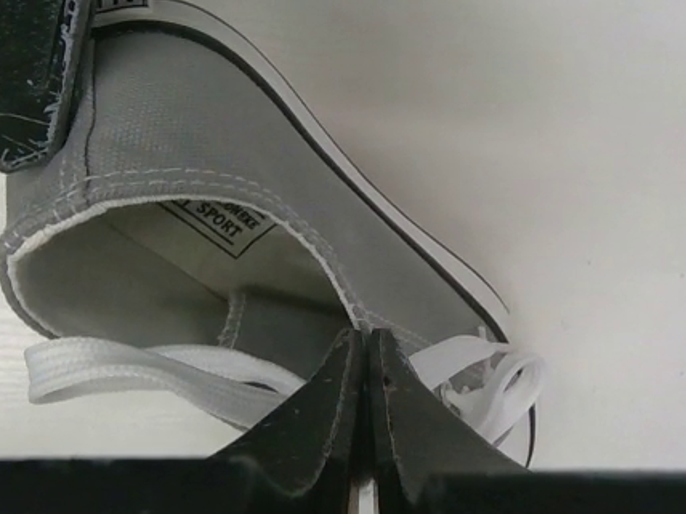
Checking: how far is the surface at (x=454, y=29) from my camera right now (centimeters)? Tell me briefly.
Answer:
That's 26.4 cm.
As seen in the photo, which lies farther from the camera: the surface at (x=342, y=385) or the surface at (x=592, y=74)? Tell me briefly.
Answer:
the surface at (x=592, y=74)
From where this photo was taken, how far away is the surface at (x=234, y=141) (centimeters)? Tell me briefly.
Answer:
Roughly 13.8 cm from the viewpoint.
